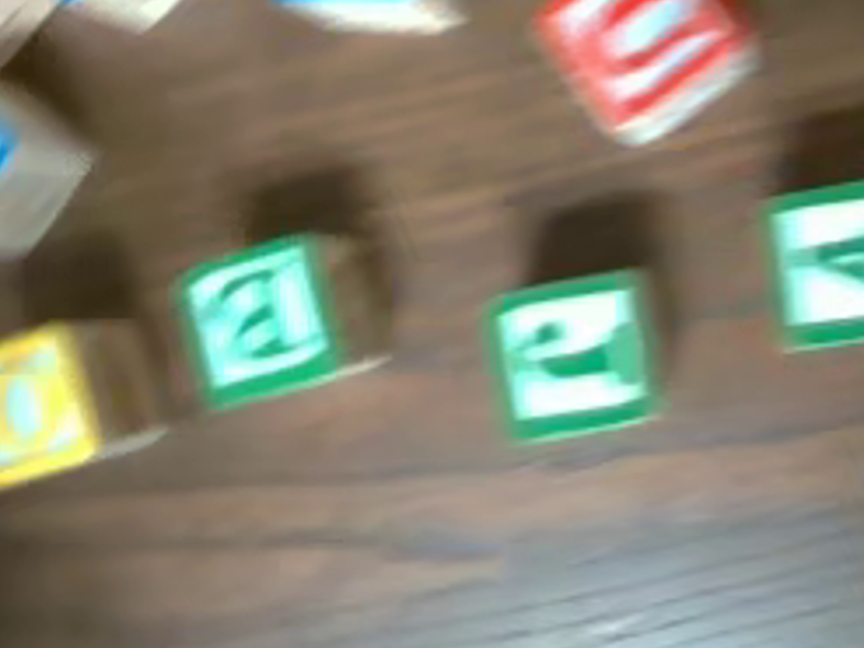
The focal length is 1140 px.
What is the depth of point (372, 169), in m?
0.264
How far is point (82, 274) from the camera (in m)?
0.276
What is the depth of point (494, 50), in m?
0.258
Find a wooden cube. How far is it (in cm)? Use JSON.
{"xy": [50, 390], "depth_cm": 24.6}
